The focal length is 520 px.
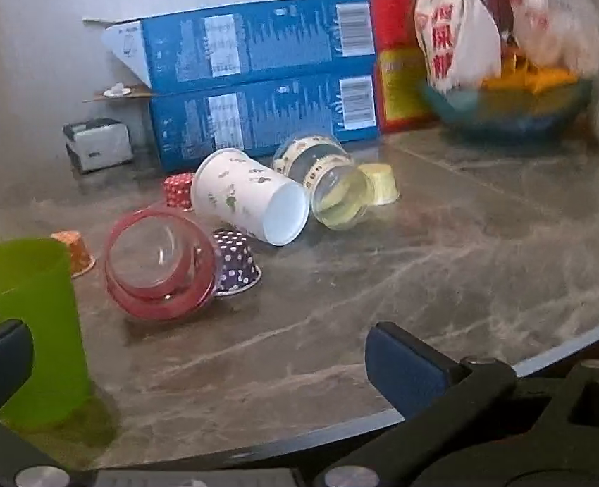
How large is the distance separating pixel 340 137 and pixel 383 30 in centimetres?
16.4

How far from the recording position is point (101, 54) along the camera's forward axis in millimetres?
788

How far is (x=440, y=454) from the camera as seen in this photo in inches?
2.72

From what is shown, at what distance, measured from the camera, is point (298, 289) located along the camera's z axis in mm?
339

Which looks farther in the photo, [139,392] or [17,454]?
[139,392]

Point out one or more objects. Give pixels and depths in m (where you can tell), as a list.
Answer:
- clear patterned cup (330,175)
- white paper cup (251,196): 0.384 m
- red-rimmed clear cup (161,270)

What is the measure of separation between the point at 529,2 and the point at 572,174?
0.206 metres

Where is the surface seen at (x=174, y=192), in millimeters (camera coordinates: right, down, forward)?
(-121, -49, 500)

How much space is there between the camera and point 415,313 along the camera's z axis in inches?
11.69

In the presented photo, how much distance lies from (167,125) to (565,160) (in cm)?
47.2

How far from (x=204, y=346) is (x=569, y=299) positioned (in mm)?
216

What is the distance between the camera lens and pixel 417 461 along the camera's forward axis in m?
0.066

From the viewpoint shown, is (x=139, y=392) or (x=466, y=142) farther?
(x=466, y=142)

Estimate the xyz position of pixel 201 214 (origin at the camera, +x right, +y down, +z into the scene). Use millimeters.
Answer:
(-80, -24, 424)

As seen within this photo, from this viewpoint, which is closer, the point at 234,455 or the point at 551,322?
the point at 234,455

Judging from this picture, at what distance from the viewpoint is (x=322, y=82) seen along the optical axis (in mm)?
658

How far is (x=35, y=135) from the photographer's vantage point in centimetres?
79.7

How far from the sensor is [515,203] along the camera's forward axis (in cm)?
42.9
